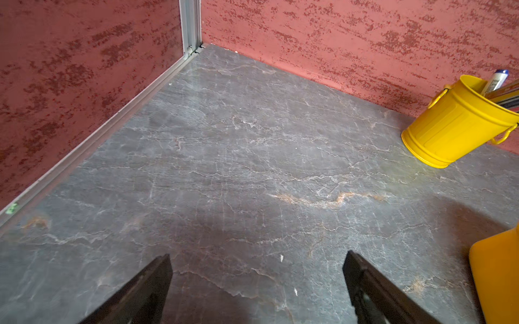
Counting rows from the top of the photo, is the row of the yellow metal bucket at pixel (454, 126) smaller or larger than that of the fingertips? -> Smaller.
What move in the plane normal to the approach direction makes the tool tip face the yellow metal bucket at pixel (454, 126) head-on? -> Right 30.5 cm, up 0.5 cm.
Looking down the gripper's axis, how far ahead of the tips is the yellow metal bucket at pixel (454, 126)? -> 21.1 cm.
